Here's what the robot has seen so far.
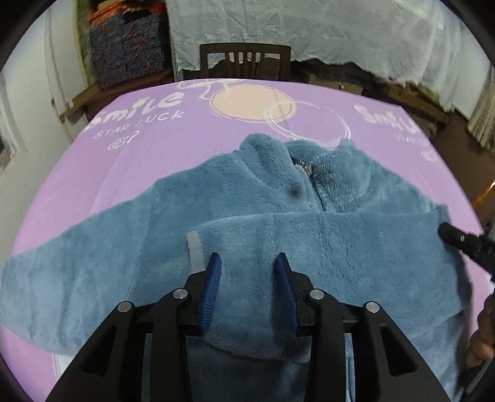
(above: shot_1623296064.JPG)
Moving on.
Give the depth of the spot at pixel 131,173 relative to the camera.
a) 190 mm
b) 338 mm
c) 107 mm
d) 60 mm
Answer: a)
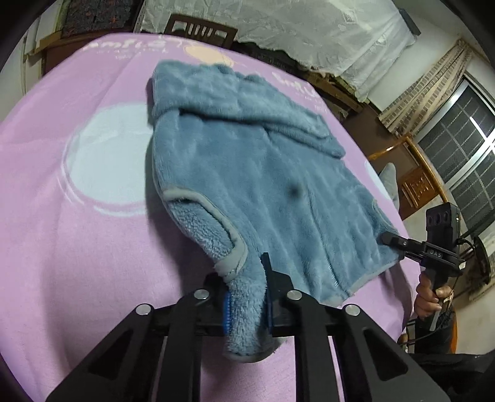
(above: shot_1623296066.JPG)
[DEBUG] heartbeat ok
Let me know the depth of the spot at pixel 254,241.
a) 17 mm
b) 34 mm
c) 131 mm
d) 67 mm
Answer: c)
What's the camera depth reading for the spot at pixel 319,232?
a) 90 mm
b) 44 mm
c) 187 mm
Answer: c)
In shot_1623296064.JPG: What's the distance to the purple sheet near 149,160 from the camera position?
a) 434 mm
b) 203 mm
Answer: b)
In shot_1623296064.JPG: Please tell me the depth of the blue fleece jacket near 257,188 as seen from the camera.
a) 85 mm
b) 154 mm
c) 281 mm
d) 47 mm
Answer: b)
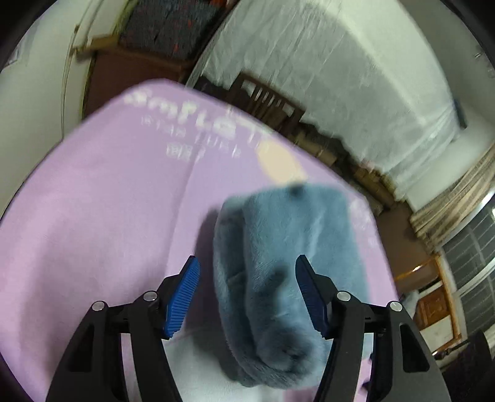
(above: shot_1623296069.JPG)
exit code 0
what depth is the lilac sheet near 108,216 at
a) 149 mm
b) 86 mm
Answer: a)
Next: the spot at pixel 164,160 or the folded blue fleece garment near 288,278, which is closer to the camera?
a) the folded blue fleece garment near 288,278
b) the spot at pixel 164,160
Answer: a)
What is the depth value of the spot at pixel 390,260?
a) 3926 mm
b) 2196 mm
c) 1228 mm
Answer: c)
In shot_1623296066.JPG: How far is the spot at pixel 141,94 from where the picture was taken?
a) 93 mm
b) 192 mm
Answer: b)
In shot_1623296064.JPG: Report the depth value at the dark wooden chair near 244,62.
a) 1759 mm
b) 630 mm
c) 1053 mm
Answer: b)
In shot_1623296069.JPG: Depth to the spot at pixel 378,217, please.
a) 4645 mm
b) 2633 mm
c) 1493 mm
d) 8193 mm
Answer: c)
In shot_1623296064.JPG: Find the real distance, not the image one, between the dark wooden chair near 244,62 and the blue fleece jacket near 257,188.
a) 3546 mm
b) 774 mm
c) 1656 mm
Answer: b)
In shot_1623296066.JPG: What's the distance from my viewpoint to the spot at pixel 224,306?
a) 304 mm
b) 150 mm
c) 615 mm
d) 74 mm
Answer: d)
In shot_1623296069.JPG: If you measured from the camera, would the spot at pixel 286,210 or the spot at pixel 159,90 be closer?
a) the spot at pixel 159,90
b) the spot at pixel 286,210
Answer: b)
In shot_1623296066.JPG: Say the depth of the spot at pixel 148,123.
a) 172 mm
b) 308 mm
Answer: a)
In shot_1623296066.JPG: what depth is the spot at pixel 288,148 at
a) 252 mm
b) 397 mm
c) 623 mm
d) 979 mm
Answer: a)
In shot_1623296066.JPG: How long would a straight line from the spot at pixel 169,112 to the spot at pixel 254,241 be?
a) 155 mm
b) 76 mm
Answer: a)
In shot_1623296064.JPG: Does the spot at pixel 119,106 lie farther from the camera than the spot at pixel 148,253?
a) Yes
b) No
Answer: a)
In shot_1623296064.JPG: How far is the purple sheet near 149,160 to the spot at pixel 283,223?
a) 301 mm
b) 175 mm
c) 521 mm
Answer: b)
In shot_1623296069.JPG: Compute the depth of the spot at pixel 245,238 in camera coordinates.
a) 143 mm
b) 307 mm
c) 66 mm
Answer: a)
